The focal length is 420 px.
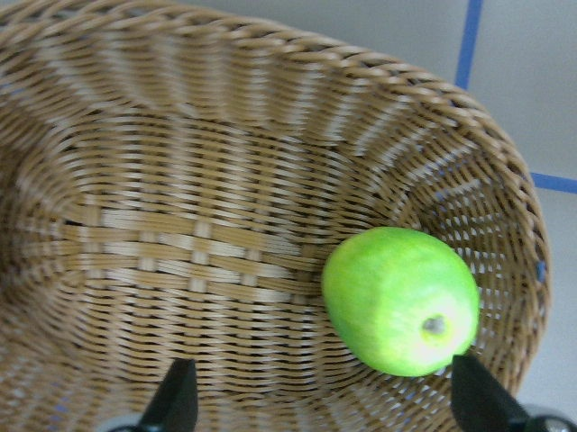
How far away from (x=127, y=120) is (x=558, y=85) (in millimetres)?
294

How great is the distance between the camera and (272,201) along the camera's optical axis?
25.7 centimetres

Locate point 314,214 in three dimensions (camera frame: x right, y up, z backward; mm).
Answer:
(15, 2, -263)

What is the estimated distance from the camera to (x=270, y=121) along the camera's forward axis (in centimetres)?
24.8

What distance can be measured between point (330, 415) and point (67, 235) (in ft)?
0.64

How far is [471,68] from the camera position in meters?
0.29

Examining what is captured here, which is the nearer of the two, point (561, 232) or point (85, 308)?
point (85, 308)

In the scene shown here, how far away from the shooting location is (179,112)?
0.24m

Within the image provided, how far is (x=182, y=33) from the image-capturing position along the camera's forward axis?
0.627 ft

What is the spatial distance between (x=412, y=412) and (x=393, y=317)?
0.09 m

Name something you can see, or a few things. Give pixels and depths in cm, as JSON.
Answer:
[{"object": "apple", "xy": [402, 301], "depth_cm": 21.2}, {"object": "basket floor", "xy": [180, 226], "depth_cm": 25.0}]

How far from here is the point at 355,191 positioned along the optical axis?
0.27 meters

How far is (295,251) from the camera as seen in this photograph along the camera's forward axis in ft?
0.87

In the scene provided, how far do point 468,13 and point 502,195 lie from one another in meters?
0.13

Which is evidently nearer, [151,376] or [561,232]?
[151,376]

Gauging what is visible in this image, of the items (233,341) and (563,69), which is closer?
(233,341)

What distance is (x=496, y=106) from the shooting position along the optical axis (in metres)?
0.29

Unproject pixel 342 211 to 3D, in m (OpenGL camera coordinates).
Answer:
(0.033, 0.004, -0.266)
